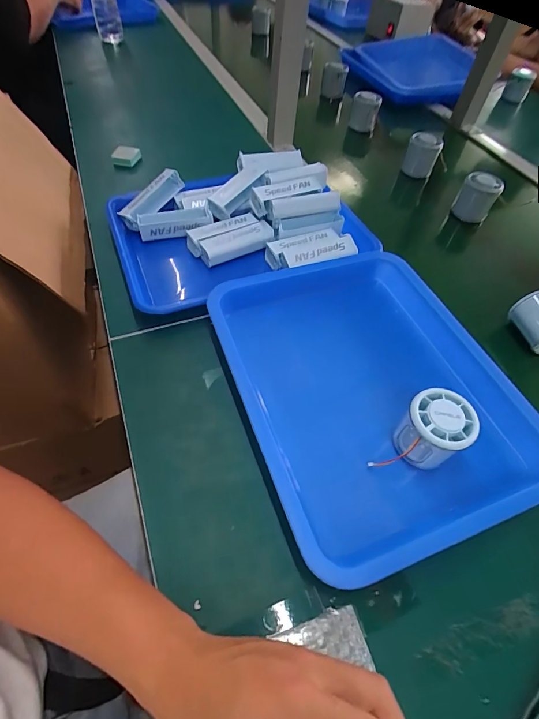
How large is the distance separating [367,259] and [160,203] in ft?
1.007

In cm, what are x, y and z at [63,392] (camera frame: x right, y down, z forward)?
(-33.2, 5.2, 60.6)

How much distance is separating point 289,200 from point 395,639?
0.493 m

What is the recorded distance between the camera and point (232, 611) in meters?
0.286

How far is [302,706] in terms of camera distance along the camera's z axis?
0.652ft

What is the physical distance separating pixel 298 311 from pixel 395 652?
35.2cm

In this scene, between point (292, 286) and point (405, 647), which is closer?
point (405, 647)

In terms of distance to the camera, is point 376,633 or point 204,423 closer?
point 376,633

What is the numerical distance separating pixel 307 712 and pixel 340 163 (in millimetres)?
953

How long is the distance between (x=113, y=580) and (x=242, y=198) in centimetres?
47.7

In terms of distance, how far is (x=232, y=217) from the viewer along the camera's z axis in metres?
0.530

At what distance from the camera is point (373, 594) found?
29.7 cm

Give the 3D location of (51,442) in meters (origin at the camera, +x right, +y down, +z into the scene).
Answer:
(-0.384, 0.146, 0.663)

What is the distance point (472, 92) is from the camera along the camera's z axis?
790mm

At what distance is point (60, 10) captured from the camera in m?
1.298

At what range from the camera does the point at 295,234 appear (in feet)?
1.694

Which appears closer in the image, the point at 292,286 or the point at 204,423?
the point at 204,423

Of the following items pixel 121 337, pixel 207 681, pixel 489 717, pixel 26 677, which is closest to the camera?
pixel 207 681

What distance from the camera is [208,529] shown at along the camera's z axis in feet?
1.050

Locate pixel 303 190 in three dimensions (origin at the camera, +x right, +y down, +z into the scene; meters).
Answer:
(0.047, -0.237, 0.530)

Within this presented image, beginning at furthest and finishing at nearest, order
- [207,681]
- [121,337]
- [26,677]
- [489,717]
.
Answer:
[121,337], [26,677], [489,717], [207,681]

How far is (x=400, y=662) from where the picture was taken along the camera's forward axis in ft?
0.896

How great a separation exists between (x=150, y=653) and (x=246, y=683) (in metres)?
0.067
